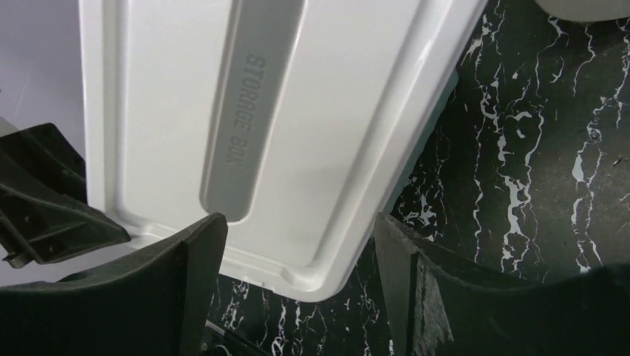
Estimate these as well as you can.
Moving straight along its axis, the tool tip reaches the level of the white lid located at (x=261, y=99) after 8 centimeters.
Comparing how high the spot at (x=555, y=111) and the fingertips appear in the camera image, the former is higher.
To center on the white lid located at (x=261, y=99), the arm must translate left.
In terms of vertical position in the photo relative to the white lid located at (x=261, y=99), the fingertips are further down.
